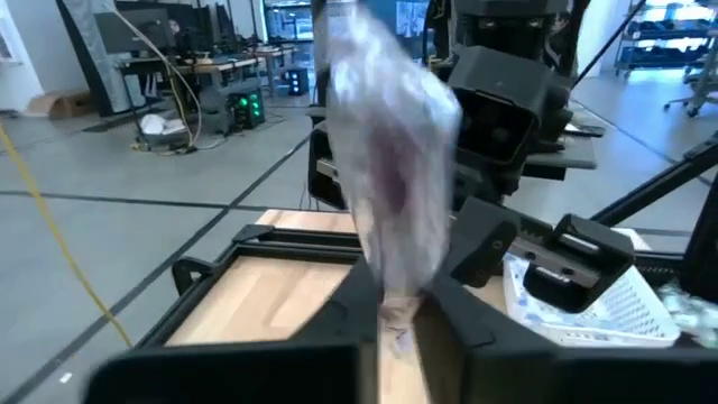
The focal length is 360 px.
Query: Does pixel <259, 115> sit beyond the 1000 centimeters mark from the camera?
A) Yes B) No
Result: B
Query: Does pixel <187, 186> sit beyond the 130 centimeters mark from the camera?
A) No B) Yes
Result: B
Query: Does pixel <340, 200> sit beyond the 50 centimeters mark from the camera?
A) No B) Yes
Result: A
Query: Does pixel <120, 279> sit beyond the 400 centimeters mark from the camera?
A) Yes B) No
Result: B
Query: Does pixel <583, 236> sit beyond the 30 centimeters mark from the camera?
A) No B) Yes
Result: A
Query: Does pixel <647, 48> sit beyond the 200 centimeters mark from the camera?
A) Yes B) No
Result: A
